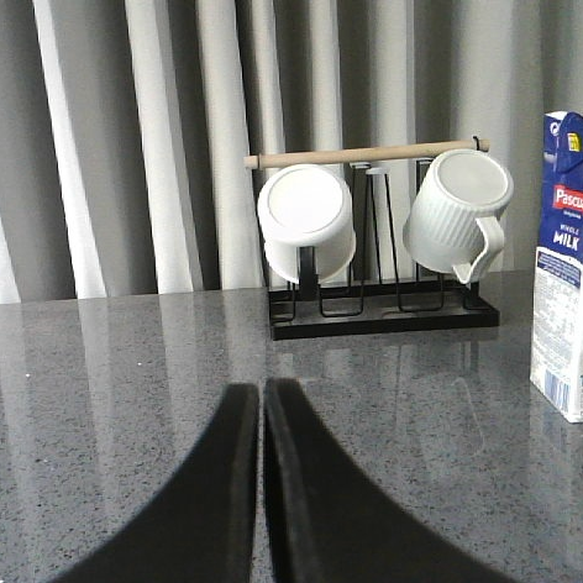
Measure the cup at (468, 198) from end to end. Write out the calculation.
Physical span ≈ 11.9 cm
Endpoints: (439, 271), (487, 155)
Span in the image = √((487 - 439)² + (271 - 155)²) = 126 px
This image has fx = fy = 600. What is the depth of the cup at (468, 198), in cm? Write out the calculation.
Distance from the camera = focal length × physical span / span in the image = 600 × 11.9 / 126 = 56.7 cm
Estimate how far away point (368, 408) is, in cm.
45.2
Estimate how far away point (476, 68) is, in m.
0.713
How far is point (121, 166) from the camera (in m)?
0.775
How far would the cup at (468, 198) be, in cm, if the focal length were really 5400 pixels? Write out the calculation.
Distance from the camera = focal length × physical span / span in the image = 5400 × 11.9 / 126 = 510.0 cm
